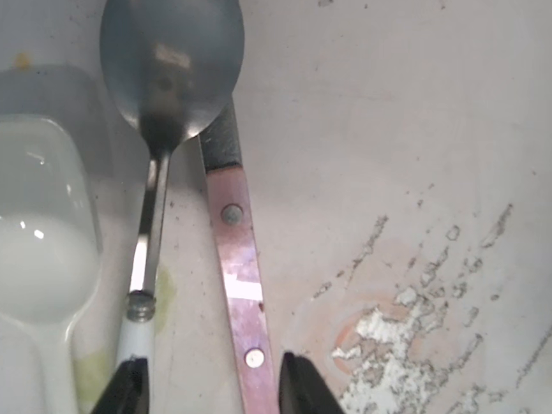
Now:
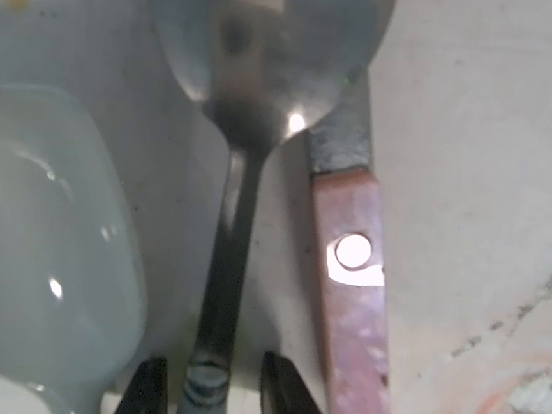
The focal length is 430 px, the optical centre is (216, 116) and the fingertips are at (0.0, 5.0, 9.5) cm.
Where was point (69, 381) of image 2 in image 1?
[49, 323]
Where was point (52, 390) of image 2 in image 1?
[36, 331]
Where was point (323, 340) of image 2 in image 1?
[222, 283]
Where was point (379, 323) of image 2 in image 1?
[253, 266]
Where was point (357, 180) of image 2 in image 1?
[230, 169]
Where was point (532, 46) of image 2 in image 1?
[337, 91]
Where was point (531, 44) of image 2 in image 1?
[336, 89]
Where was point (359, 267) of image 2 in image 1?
[237, 227]
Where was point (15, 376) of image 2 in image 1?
[11, 317]
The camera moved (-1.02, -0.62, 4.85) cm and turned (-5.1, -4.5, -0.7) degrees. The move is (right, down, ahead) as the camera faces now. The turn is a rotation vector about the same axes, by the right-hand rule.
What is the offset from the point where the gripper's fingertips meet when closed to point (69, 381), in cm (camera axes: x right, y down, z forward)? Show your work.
Same point in image 1: (49, 323)
Lens distortion: small
Without the rotation = (49, 323) rotated by (5.1, 4.5, 0.7) degrees = (90, 271)
Shift in y = 271 − 381 = -110 px
Pixels from centre = 271 − 116 = 155 px
Depth = (focal length × move down − pixels from centre × move ahead) / shift = (430 × (-0.62) − 155 × 4.85) / (-110) = (-266.6 − 751.75) / (-110) = -1018.35 / (-110) = 9.3 cm
Right of the camera ≈ -3.2 cm
Down from the camera ≈ 5.3 cm
Offset = (right, down, depth) − fingertips = (-3.2, 5.3, 9.3) − (0.0, 5.0, 9.5) = (-3.2, 0.3, -0.2) cm
Is that point where the fingertips would close? maybe
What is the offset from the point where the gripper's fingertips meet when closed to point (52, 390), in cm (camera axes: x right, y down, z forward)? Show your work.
Same point in image 1: (36, 331)
Lens distortion: small
Without the rotation = (36, 331) rotated by (5.1, 4.5, 0.7) degrees = (78, 278)
Shift in y = 278 − 390 = -112 px
Pixels from centre = 278 − 116 = 162 px
Depth = (focal length × move down − pixels from centre × move ahead) / shift = (430 × (-0.62) − 162 × 4.85) / (-112) = (-266.6 − 785.7) / (-112) = -1052.3 / (-112) = 9.4 cm
Right of the camera ≈ -3.6 cm
Down from the camera ≈ 5.6 cm
Offset = (right, down, depth) − fingertips = (-3.6, 5.6, 9.4) − (0.0, 5.0, 9.5) = (-3.6, 0.6, -0.1) cm
Is that point where the fingertips would close? maybe
